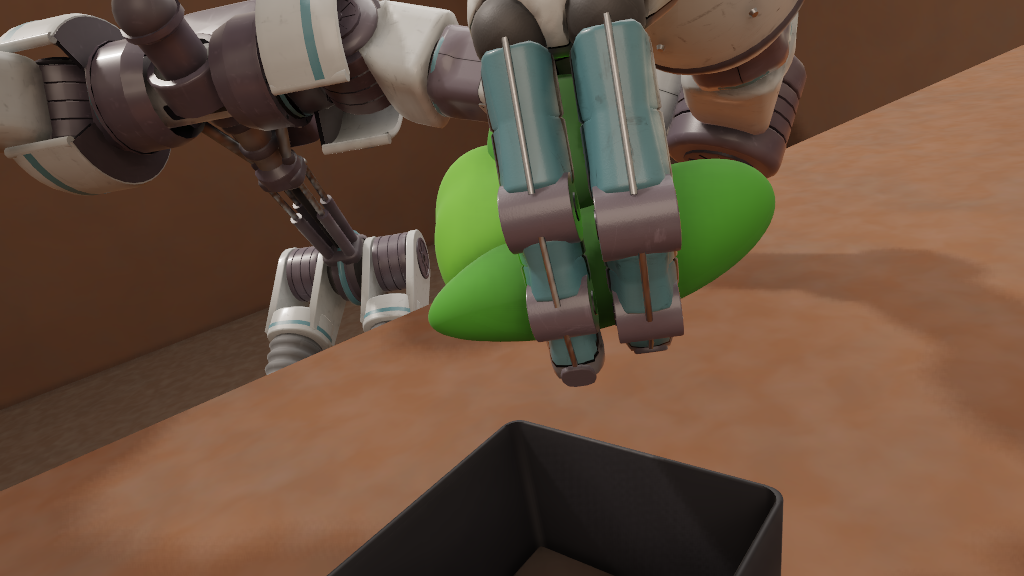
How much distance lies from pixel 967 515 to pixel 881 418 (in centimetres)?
10.1

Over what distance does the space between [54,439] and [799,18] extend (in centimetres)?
445.6

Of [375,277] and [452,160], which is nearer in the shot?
[375,277]

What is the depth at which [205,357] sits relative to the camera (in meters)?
2.978

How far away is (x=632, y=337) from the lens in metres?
0.212

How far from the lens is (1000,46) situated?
346.1 centimetres

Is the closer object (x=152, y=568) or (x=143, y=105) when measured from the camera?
(x=152, y=568)

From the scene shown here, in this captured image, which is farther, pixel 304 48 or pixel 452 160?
pixel 452 160

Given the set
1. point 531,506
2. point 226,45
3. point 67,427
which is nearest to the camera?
point 531,506

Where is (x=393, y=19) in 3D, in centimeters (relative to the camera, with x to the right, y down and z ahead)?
(-14.0, -31.8, 80.4)

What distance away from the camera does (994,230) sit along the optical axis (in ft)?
2.438

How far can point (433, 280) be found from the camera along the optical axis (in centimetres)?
338.1

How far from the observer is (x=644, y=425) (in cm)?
52.2

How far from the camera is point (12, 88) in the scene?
0.832 m

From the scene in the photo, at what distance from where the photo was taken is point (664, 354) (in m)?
0.620

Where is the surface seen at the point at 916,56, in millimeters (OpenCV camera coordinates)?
(2248, -1287, 3777)

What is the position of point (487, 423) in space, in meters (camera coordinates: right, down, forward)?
(-0.020, 0.113, 0.566)

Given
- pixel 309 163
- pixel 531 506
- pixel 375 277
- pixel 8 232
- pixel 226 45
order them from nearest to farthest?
pixel 531 506 < pixel 226 45 < pixel 375 277 < pixel 8 232 < pixel 309 163

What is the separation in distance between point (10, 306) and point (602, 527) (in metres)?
3.239

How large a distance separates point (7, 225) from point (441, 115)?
273.3 cm

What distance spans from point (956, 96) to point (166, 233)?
303.5 cm

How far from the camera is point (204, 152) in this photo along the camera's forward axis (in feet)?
10.343

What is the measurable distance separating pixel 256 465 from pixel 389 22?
52.3cm
